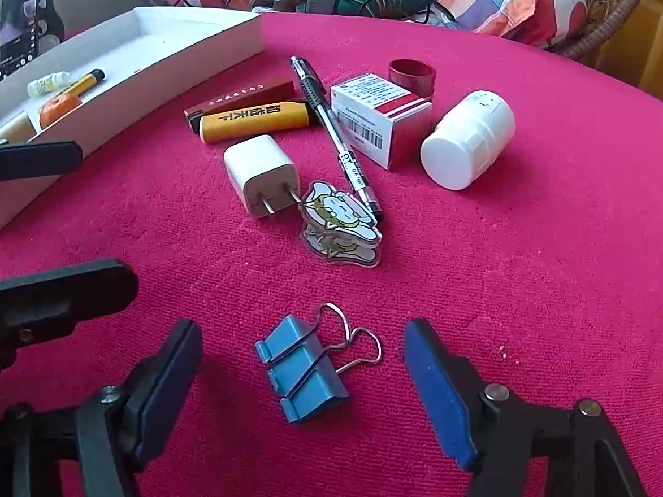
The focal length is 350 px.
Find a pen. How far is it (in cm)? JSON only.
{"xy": [334, 135], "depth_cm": 18.1}
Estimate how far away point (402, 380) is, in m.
0.112
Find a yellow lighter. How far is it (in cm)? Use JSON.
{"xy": [252, 121], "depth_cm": 20.4}
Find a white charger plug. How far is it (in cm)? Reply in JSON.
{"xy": [262, 174], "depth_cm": 14.9}
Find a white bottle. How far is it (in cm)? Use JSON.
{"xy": [468, 146], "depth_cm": 14.8}
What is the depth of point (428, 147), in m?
0.163
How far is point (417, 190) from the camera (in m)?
0.172
